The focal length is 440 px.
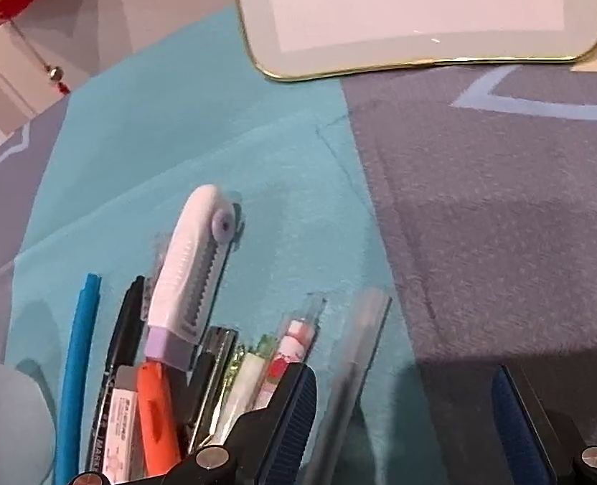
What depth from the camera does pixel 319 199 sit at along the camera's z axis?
19.1 cm

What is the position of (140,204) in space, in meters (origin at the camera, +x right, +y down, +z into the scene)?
(-0.091, -0.022, 0.241)

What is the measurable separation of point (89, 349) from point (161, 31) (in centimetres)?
49.0

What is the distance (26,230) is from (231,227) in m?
0.204

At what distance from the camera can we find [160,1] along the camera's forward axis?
0.508 m

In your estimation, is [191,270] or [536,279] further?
[191,270]

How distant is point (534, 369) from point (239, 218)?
14.1cm

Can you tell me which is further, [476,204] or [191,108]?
[191,108]

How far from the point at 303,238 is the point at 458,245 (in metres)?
0.063

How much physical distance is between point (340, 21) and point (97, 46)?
0.501m

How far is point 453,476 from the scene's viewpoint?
0.385 feet

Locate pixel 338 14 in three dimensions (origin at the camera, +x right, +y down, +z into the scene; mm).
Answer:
(15, -117, 207)

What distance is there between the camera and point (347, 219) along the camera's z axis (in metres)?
0.180

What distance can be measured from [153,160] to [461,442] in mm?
223

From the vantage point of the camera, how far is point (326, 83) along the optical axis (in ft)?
0.754

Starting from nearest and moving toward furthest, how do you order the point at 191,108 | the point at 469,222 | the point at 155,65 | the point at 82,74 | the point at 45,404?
the point at 469,222 → the point at 45,404 → the point at 191,108 → the point at 155,65 → the point at 82,74

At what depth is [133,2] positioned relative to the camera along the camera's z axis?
1.653ft

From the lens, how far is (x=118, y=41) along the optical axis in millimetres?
552

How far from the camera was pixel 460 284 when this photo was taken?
0.148m

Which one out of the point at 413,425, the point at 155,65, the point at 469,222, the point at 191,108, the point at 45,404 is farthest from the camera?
the point at 155,65

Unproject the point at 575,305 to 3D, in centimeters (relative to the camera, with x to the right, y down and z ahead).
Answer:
(9.2, 2.1, 12.6)

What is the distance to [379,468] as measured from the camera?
128 mm

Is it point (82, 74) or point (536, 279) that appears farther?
point (82, 74)
